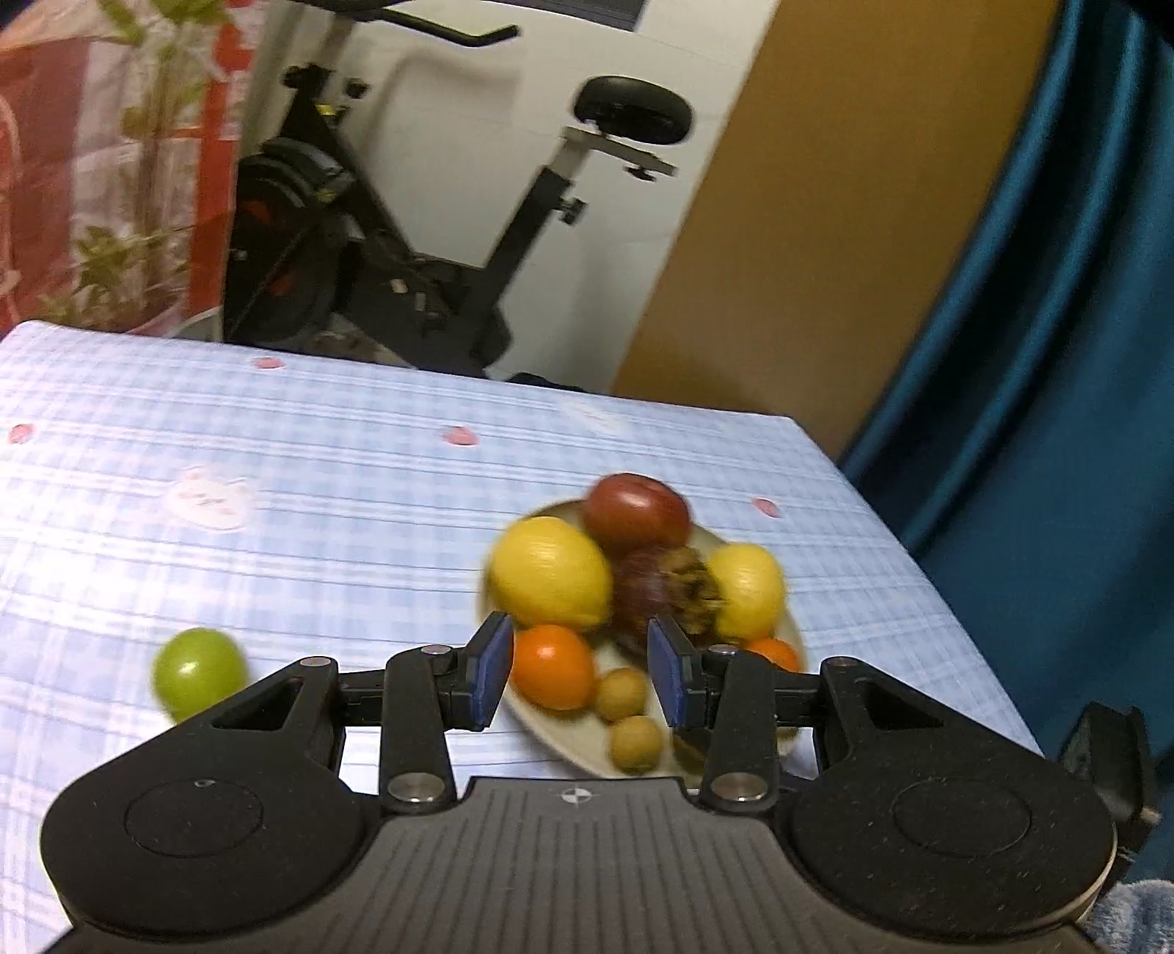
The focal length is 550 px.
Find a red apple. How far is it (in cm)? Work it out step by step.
Location: (629, 511)
Edge pixels: (582, 522), (686, 503)
Span in pixels = sqrt((686 - 582)^2 + (522 - 503)^2) = 106 px
Actual span ≈ 6.0 cm
Distance from the camera = focal length * actual span / span in pixels = 550 * 6.0 / 106 = 31.1 cm
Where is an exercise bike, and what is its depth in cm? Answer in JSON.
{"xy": [315, 246], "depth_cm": 94.5}
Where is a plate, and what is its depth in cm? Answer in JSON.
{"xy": [577, 737], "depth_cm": 23.1}
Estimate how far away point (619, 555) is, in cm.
30.1
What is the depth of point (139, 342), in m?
0.335
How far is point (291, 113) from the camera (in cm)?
79.3
